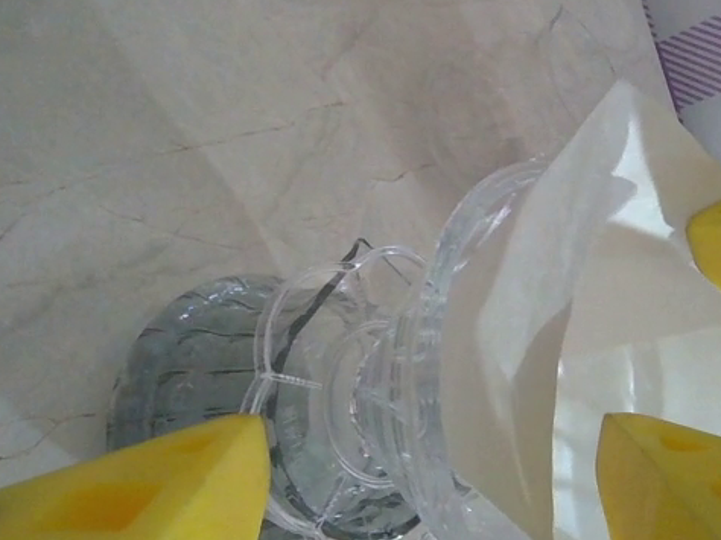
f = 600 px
how far in front of the tool tip is the filter near (619, 309), along the approach Answer: 49 millimetres
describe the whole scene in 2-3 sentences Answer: A clear dripper lined with white paper sits on a clear glass vessel, seen from above at an angle. Yellow gripper fingers poke in from the bottom and right edges. The background is a veined, marble-like surface, with a bit of purple and white patterned material in the top right corner.
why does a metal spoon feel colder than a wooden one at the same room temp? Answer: Metal conducts heat away from your hand faster than wood does.
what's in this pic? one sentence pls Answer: A wrist or gripper camera view of a white paper filter in a clear dripper, on top of a clear glass container, with yellow gripper fingers at the edges.
Is the filter near (619, 309) leftward or rightward of the gripper? Answer: Right
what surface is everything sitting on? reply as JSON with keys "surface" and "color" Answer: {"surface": "marble-look with thin veins", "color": "greyish beige"}
